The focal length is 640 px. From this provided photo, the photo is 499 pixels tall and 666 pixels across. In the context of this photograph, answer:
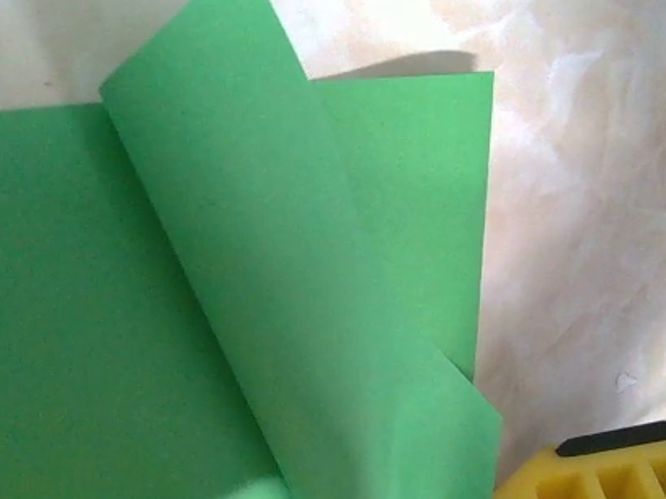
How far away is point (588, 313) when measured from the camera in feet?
0.556

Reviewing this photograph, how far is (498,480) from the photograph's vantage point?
0.153m

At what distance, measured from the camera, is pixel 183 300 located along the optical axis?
83 millimetres

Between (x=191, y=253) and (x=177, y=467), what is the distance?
31mm

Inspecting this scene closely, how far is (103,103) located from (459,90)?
65 mm

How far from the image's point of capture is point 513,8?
0.402 feet

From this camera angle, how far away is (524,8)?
0.410 feet

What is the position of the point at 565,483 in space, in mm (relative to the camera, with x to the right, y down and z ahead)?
(51, 51, 138)

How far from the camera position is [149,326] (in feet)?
0.261

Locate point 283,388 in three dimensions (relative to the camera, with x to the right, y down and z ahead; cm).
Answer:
(-0.7, 1.9, 8.8)

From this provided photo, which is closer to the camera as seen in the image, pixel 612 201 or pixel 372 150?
pixel 372 150

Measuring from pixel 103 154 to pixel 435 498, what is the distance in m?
0.084

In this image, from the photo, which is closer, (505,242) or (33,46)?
(33,46)

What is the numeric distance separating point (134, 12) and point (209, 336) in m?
0.041

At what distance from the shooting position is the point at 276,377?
3.45 inches

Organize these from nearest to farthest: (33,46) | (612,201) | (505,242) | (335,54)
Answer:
(33,46) → (335,54) → (505,242) → (612,201)

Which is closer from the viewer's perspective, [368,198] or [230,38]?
[230,38]

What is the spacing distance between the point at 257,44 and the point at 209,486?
6.0 cm

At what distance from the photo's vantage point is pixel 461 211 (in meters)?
0.121

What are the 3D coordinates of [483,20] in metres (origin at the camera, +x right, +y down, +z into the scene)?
(0.026, -0.040, 0.117)

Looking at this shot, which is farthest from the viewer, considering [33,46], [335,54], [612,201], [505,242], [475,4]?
[612,201]

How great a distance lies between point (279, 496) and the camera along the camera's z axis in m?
0.100

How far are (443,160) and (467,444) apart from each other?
2.12 inches
